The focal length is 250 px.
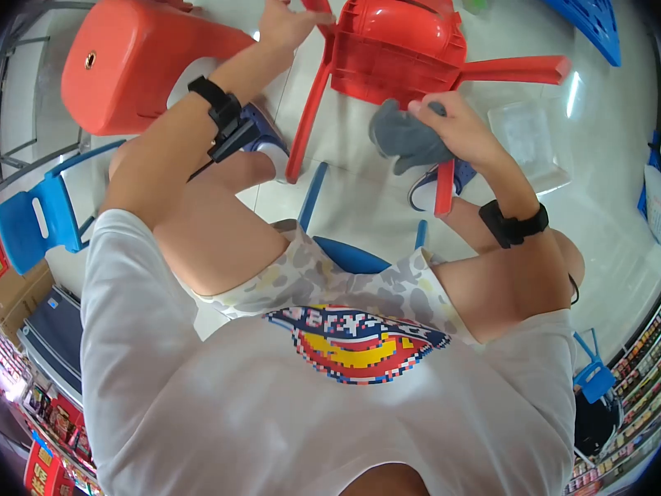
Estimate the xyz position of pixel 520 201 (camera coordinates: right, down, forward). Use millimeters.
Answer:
(211, -51, 220)

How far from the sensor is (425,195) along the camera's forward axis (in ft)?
2.390

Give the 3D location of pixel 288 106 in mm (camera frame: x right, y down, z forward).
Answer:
(-122, -416, 660)

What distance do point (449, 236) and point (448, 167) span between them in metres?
0.323

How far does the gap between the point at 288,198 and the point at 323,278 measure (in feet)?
1.328

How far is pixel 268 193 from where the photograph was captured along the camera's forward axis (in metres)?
0.791

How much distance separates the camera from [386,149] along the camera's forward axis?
0.347 metres

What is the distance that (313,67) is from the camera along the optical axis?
0.602 m

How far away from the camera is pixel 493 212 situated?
295mm

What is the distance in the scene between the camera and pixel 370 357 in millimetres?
279

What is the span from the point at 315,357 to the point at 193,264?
0.209m

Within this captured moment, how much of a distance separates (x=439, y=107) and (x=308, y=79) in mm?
527

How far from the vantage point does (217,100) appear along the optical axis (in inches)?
8.48

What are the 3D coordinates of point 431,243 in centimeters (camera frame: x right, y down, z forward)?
(35.8, -1.6, 85.2)

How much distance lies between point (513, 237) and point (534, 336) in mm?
133

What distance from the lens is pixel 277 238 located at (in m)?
0.416

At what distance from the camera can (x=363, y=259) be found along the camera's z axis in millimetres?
525

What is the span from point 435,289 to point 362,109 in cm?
54.2
